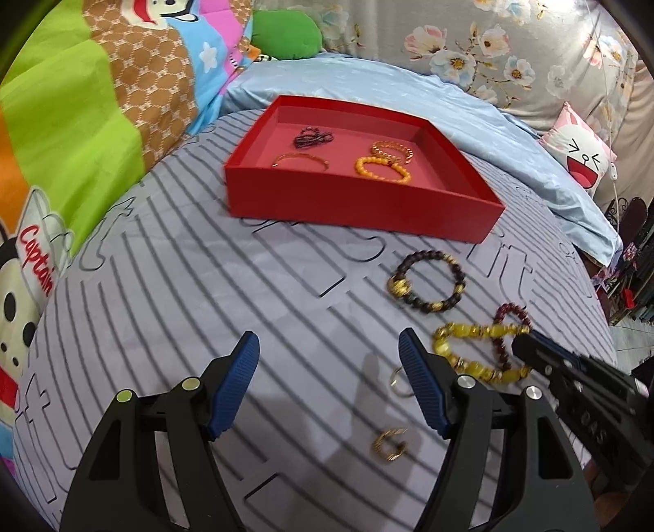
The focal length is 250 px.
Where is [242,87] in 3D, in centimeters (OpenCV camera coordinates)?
(-16.0, -33.8, 37.0)

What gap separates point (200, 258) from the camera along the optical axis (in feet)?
0.549

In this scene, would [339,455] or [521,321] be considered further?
[521,321]

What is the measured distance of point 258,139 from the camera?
242 mm

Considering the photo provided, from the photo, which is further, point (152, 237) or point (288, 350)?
point (152, 237)

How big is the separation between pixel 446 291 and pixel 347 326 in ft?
0.287

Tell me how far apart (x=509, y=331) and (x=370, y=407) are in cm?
12.2

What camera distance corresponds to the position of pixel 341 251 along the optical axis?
0.624ft

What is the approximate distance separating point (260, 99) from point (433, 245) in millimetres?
398

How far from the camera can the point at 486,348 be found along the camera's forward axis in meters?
0.154

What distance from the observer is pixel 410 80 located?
0.717m

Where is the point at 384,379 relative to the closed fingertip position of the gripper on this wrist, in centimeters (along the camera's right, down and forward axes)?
(3.4, 3.2, 0.4)

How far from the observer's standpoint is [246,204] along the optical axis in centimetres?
18.5

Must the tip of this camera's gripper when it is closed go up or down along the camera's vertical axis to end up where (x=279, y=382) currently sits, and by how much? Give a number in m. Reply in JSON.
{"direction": "down", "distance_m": 0.029}

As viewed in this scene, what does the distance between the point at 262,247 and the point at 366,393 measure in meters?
0.122

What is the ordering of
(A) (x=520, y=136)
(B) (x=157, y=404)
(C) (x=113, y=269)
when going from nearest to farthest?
(B) (x=157, y=404)
(C) (x=113, y=269)
(A) (x=520, y=136)

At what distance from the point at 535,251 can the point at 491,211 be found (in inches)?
5.35

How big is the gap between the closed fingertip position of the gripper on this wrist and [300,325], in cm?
2.5

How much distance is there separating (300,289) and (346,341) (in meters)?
0.045

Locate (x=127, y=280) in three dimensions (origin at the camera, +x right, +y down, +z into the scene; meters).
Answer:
(-0.149, 0.011, 0.144)

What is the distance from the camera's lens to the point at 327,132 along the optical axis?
31.1 cm

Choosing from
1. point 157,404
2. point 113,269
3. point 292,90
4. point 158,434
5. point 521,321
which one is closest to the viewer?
point 157,404

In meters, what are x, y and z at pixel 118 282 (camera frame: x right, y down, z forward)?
(-0.157, 0.013, 0.141)

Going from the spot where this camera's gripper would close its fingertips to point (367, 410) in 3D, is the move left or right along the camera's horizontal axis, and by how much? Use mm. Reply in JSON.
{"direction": "right", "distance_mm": 23}

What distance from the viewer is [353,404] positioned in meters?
0.124

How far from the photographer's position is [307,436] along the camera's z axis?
4.32 inches

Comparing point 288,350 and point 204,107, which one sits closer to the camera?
point 288,350
